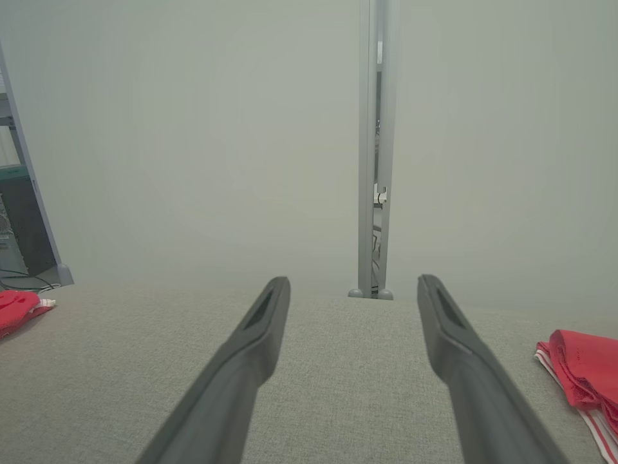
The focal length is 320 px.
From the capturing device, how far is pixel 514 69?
22.56 inches

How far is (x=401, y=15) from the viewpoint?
2.033 ft

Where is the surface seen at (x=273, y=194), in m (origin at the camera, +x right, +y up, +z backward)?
(-0.084, 0.088, -0.788)

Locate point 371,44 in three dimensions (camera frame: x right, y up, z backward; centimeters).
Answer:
(12.5, 37.1, -64.5)

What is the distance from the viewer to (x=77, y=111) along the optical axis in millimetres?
891

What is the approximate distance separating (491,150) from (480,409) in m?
0.682

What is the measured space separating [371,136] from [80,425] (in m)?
0.643

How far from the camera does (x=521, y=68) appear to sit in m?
0.569

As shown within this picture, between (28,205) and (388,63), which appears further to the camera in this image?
(28,205)

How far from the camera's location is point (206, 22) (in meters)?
0.729

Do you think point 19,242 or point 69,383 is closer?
point 69,383

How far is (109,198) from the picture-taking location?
939 mm

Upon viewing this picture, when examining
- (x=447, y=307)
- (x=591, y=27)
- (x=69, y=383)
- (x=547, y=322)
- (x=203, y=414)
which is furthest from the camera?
(x=591, y=27)

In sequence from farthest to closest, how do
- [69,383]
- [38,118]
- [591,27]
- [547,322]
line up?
[38,118] > [591,27] > [547,322] > [69,383]

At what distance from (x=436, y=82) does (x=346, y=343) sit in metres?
0.544

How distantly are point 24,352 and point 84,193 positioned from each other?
2.267 feet

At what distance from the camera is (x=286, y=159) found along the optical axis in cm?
75.6

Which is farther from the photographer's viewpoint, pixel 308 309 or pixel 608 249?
pixel 608 249

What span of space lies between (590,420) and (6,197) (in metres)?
1.914

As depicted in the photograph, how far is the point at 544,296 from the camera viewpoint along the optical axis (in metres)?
0.643

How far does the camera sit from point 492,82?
0.590 meters

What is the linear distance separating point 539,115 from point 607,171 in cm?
17.4

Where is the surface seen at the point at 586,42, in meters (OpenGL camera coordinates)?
(0.495, 0.343, -0.524)
